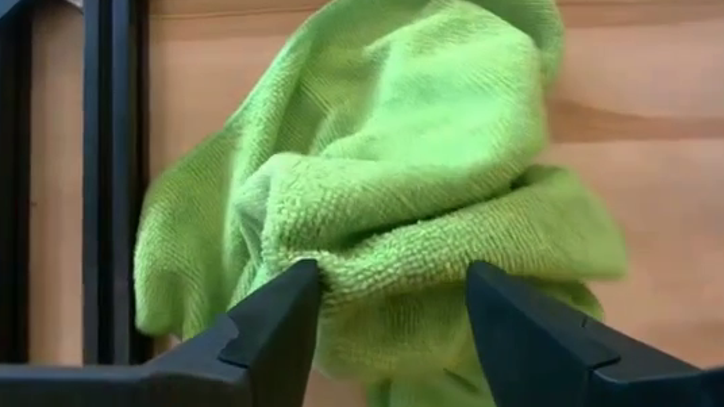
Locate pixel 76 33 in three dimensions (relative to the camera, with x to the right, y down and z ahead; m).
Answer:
(-0.135, -0.080, 0.204)

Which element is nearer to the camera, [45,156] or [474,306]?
[474,306]

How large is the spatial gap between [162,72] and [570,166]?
0.647ft

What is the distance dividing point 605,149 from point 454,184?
0.391 ft

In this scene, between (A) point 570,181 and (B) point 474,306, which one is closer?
(B) point 474,306

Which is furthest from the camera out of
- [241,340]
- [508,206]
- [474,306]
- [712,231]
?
[712,231]

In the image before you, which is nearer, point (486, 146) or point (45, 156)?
point (486, 146)

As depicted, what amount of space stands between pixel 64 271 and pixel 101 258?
26 millimetres

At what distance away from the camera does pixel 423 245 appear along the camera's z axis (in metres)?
0.119

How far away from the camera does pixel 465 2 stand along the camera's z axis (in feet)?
0.629

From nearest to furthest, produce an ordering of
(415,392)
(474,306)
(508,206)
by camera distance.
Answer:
(474,306) → (508,206) → (415,392)

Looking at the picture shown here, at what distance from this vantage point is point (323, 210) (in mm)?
121

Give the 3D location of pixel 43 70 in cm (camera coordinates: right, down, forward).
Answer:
(-14.9, -6.2, 20.3)

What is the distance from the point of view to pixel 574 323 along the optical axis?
72mm

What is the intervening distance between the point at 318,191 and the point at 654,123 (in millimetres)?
178

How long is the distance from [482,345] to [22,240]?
0.675 feet

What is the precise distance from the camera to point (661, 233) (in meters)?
0.206

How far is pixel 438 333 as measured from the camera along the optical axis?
0.429ft

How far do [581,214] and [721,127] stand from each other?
0.420ft

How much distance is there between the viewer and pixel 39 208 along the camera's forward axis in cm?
19.8

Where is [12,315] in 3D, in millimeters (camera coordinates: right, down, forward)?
(-154, 49, 189)

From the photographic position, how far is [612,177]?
0.207 metres

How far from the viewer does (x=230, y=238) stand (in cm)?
18.1
